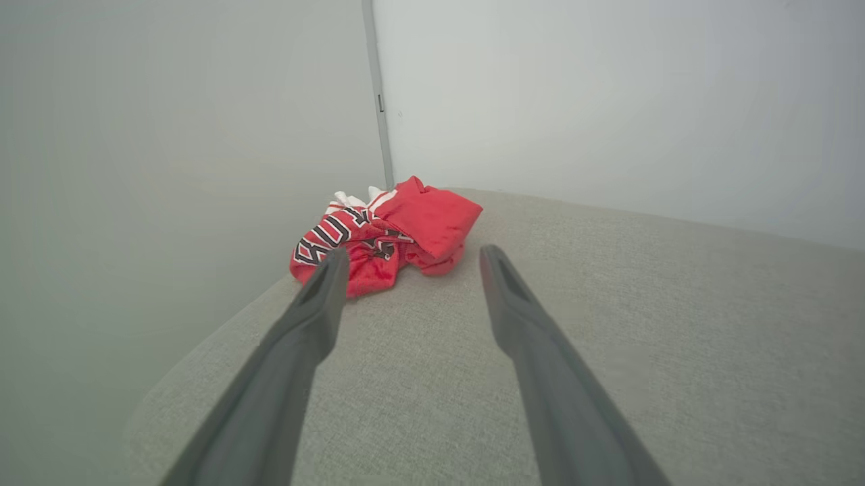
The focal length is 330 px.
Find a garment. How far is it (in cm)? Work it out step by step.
Pixel: (385, 233)
Opposite edges: (291, 256), (477, 217)
Apparent size = sqrt((477 - 291)^2 + (256 - 217)^2) = 190 px
Real size: about 19.6 cm
Distance from the camera = focal length * real size / apparent size = 330 * 19.6 / 190 = 34.0 cm
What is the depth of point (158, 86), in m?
0.401
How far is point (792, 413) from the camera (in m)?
0.188
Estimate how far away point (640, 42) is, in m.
0.492
